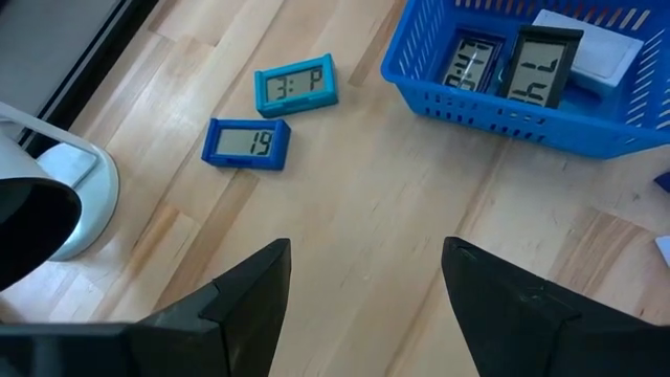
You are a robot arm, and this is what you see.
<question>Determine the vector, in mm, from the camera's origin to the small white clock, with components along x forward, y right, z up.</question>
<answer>(205, 166, 86)</answer>
